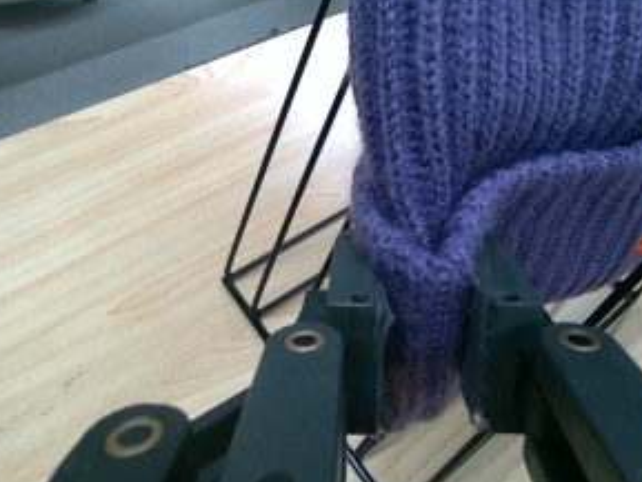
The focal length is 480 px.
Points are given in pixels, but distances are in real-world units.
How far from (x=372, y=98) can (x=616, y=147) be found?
0.163 ft

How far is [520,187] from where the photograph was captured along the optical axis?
0.09m

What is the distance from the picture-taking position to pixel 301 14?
1.55m

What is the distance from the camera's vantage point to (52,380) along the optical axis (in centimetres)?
26.2

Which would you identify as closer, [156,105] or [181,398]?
[181,398]

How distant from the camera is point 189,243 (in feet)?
1.02

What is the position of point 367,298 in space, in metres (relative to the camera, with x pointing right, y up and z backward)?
(0.008, -0.009, -0.078)

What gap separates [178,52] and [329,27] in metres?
1.14

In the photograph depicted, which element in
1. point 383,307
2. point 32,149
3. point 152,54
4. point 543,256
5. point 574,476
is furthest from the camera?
point 152,54

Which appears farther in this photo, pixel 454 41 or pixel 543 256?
pixel 543 256

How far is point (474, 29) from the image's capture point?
0.07 m

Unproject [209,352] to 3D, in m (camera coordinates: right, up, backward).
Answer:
(-0.059, -0.060, -0.268)

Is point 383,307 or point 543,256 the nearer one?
point 383,307

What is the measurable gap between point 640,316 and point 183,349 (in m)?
0.26

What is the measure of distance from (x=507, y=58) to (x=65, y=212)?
12.55 inches

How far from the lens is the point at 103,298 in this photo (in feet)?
0.95

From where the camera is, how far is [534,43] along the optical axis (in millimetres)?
76

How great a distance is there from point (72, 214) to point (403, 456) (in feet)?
0.83

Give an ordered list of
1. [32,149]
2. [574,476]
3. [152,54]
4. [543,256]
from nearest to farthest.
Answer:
[574,476] → [543,256] → [32,149] → [152,54]

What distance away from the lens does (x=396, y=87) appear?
75 millimetres

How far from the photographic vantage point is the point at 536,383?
6.8 cm

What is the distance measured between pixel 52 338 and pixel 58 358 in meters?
0.01

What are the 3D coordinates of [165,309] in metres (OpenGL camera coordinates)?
(-0.088, -0.039, -0.284)
